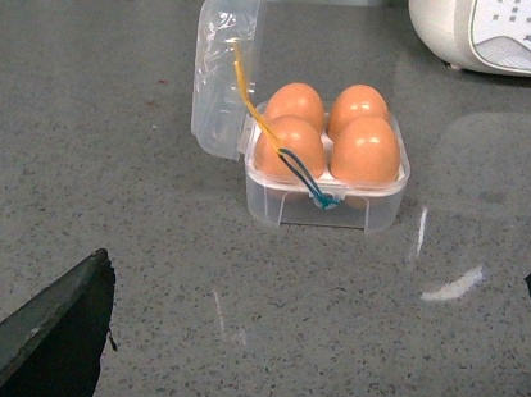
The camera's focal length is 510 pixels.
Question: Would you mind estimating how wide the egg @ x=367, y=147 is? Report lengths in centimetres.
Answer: 3.9

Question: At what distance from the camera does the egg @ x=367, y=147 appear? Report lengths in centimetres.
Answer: 29.2

